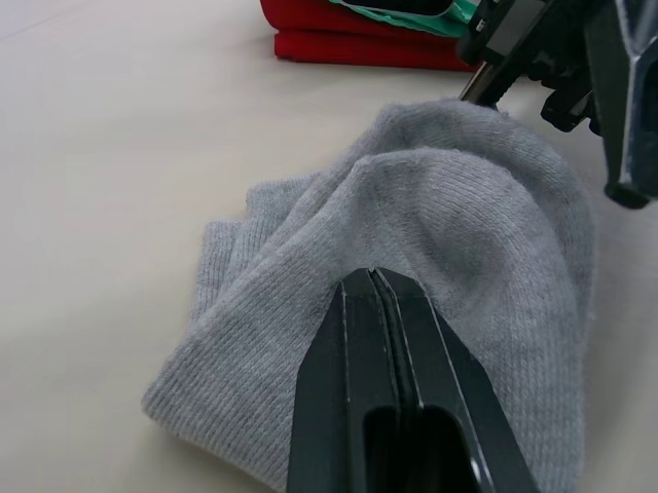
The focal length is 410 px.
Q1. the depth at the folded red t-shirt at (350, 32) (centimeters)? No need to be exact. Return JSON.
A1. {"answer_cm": 25}

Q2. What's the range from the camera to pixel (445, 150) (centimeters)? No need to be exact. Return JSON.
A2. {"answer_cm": 11}

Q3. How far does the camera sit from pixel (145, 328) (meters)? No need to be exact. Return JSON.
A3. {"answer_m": 0.10}

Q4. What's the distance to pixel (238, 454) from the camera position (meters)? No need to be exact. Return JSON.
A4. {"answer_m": 0.07}

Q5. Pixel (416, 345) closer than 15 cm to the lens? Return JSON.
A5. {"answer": true}

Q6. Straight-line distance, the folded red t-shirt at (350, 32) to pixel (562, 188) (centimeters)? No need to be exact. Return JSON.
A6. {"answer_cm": 20}

